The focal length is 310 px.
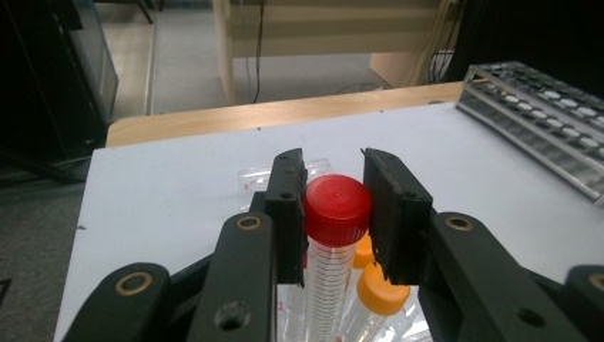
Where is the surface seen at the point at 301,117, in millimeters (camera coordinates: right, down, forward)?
(-1, -86, 496)

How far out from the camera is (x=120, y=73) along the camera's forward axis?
2.02 metres

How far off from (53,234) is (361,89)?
5.940ft

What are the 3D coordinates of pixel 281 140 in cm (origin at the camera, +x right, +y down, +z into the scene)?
(-2.7, -4.1, 41.1)

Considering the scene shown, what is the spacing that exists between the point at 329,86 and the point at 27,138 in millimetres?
1616

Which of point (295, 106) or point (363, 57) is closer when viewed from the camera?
point (295, 106)

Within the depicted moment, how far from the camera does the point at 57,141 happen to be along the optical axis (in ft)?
3.93

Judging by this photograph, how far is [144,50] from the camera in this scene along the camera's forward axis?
2.35m

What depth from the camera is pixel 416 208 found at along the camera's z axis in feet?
0.25

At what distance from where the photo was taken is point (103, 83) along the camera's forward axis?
4.767 feet

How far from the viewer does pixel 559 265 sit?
0.955 feet

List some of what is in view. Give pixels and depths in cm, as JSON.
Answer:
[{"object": "rack", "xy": [254, 174], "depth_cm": 25.0}, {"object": "tube", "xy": [335, 214], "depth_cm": 9.2}]

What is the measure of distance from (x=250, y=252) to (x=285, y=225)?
1.9 centimetres

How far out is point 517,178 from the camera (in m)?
0.39

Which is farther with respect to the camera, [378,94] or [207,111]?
[378,94]

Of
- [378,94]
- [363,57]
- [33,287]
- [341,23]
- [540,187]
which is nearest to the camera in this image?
[540,187]

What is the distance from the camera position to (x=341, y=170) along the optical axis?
373mm

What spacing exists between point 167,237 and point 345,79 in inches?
82.90
